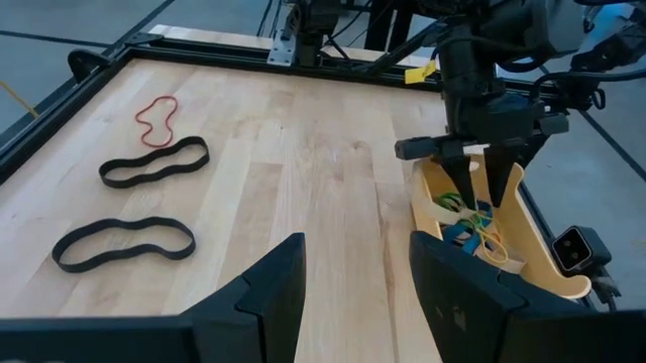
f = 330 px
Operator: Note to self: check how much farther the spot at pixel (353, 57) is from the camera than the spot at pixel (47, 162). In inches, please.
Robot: 12.9
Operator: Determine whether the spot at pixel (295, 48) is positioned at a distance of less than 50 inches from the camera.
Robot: Yes
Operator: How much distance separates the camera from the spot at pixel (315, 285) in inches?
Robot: 14.2
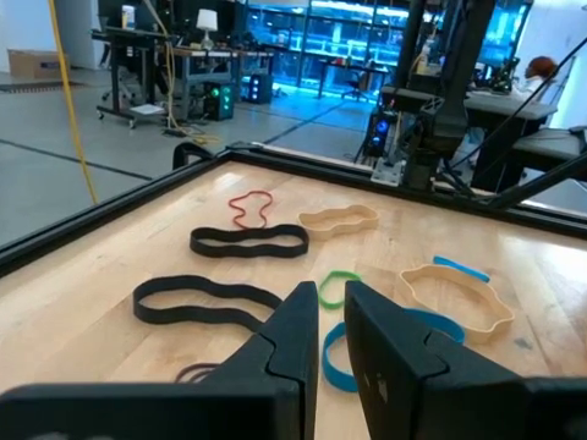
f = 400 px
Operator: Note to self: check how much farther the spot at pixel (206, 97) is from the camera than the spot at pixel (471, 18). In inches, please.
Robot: 164.9
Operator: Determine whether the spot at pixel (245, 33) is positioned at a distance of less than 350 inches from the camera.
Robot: Yes
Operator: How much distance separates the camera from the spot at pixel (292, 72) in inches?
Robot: 188.9
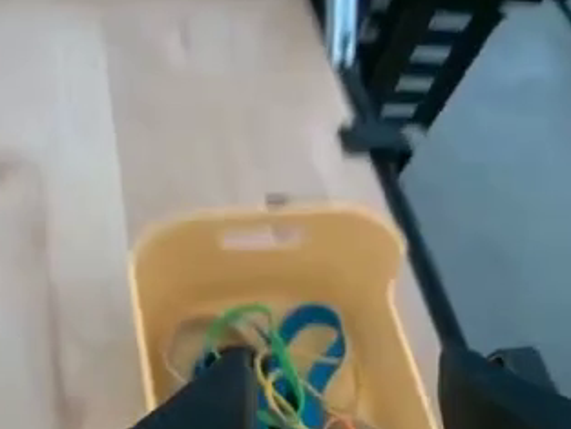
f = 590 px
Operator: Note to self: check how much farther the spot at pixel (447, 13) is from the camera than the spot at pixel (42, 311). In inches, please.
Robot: 12.4
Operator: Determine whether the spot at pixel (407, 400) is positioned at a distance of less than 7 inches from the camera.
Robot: No
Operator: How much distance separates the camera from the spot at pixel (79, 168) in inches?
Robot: 15.2
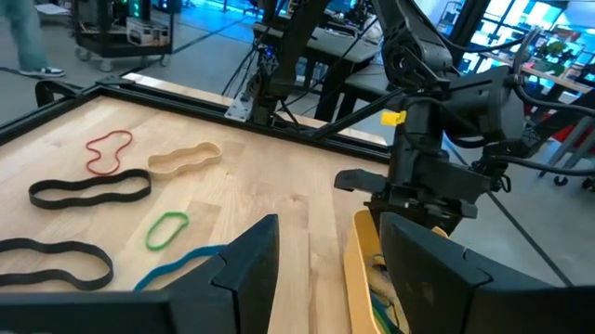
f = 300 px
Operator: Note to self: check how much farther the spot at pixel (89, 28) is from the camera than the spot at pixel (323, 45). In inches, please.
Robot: 101.0
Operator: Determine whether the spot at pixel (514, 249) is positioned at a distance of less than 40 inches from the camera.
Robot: No
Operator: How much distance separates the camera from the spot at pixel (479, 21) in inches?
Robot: 22.3
